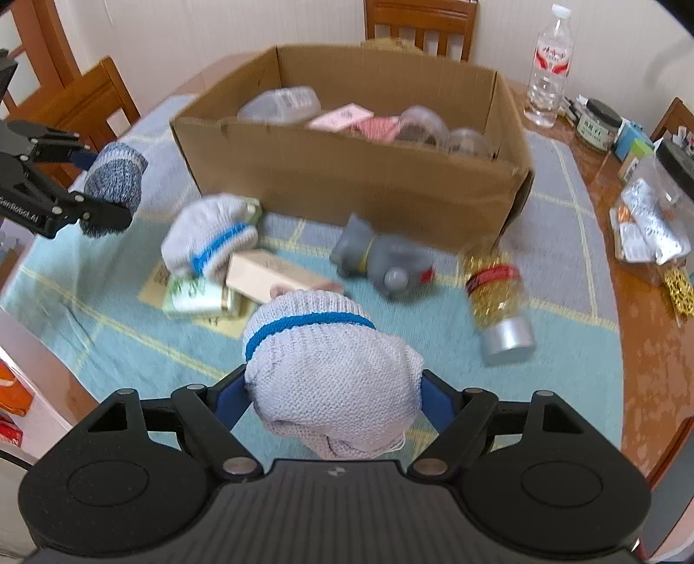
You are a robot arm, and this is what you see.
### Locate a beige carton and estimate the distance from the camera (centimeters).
column 269, row 278, 21.1 centimetres

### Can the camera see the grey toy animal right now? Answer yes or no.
yes

